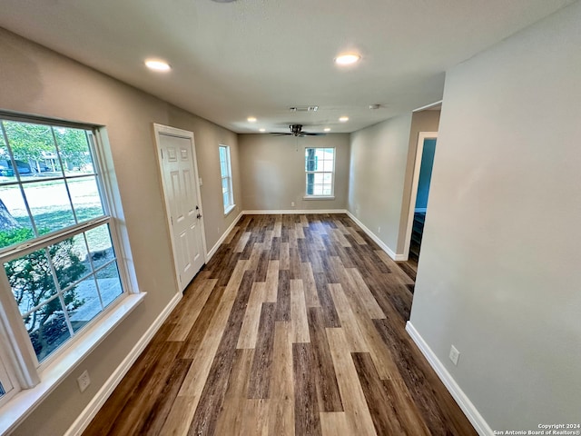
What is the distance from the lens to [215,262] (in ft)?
12.4

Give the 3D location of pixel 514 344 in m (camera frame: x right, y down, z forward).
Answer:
(1.19, 0.68, 1.18)

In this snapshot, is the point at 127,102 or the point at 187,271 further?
the point at 187,271

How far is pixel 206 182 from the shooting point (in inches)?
149

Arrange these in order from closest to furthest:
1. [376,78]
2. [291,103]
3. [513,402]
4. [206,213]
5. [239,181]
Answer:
1. [513,402]
2. [376,78]
3. [291,103]
4. [206,213]
5. [239,181]

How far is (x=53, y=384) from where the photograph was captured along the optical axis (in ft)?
3.97

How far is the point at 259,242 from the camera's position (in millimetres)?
4621

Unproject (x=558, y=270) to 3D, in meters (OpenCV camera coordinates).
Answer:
(1.18, 0.23, 0.97)

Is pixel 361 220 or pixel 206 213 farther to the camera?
pixel 361 220

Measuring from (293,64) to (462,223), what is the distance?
1.58m

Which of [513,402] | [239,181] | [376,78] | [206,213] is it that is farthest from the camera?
[239,181]

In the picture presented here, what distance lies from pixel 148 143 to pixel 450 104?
2.64 metres

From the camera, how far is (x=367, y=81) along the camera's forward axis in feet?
6.03

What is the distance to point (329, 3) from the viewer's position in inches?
34.9

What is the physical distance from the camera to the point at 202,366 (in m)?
1.86

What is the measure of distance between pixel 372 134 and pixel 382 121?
526 millimetres

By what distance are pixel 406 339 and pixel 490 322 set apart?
3.22ft

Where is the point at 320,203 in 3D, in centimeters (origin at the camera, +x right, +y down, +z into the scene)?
(92, -43, 668)

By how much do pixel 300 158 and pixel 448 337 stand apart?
17.7 feet

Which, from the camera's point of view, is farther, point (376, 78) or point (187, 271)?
point (187, 271)

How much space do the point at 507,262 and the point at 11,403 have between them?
8.75 ft

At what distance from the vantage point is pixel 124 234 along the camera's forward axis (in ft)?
6.02

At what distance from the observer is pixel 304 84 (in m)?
1.90
